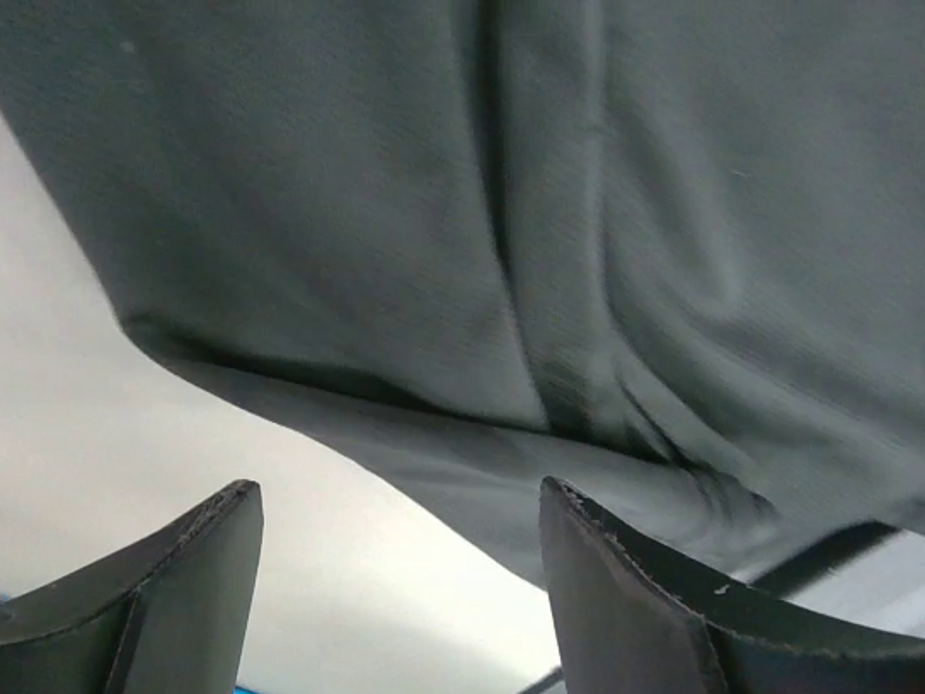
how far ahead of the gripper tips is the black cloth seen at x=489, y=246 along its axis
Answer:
about 1.6 in
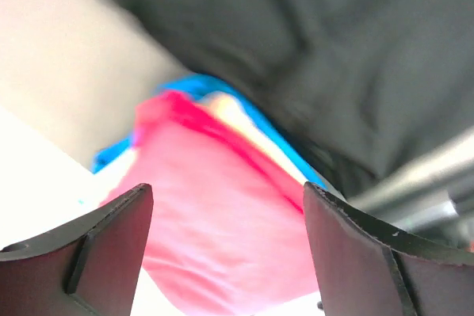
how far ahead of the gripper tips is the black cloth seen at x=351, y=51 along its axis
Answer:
about 4.4 in
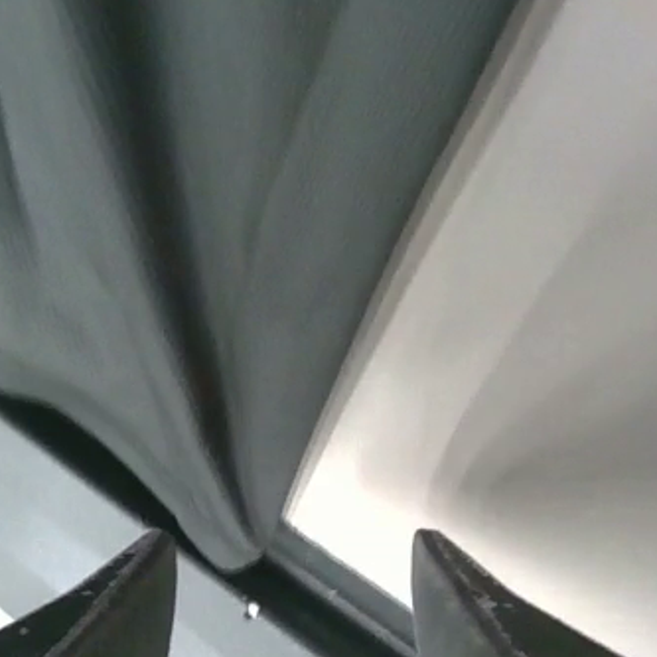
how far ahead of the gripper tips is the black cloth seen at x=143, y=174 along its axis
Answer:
about 1.9 in
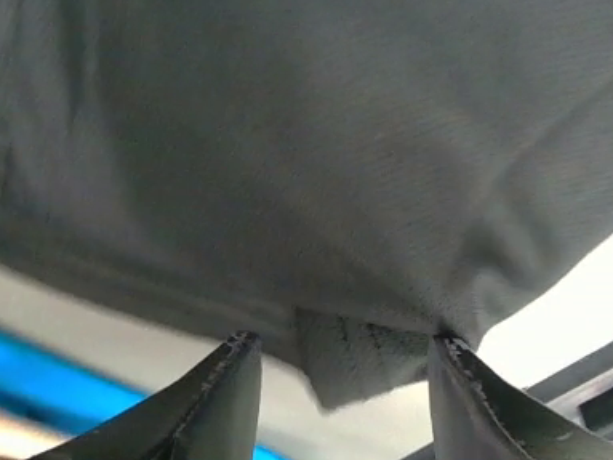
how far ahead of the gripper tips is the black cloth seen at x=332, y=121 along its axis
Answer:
about 0.9 in
